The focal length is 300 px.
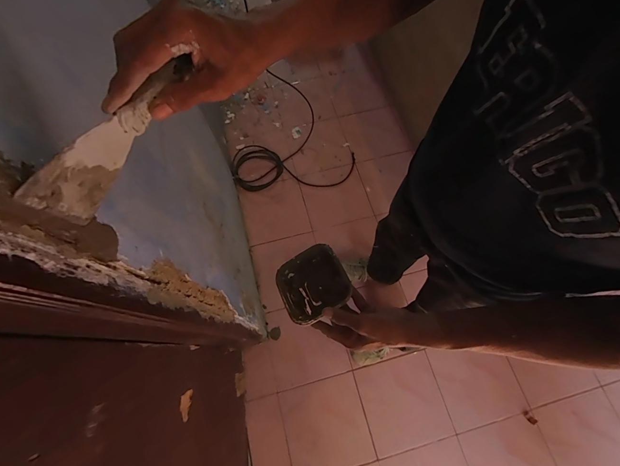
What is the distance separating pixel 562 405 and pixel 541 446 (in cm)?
16.9

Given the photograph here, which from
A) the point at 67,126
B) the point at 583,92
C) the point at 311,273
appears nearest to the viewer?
the point at 583,92

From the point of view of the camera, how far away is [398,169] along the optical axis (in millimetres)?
1479

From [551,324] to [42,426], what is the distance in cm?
53.6

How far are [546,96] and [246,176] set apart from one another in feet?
4.50

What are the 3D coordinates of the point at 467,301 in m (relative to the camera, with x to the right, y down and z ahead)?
(0.283, 0.122, 0.538)

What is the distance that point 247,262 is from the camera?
1.29 m

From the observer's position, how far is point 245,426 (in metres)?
1.09

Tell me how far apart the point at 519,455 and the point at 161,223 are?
1358mm

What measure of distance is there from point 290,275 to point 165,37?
395 millimetres

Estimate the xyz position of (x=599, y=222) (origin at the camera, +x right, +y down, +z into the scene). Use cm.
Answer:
(21.3, -0.8, 22.0)

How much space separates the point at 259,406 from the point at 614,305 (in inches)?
44.51

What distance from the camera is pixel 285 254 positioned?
1.34 metres

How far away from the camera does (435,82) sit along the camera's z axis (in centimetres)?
149.9

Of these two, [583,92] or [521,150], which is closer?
[583,92]

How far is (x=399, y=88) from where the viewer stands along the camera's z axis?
5.075ft

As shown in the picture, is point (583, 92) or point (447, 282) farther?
point (447, 282)

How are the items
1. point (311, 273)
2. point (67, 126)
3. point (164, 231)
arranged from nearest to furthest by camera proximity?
1. point (67, 126)
2. point (164, 231)
3. point (311, 273)

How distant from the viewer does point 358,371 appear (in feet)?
3.91

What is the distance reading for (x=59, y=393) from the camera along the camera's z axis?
12.64 inches

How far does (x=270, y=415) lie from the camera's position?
1.12 m

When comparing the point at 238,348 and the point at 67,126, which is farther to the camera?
the point at 238,348

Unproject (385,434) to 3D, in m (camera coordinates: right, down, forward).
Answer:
(0.279, 0.743, 1.102)
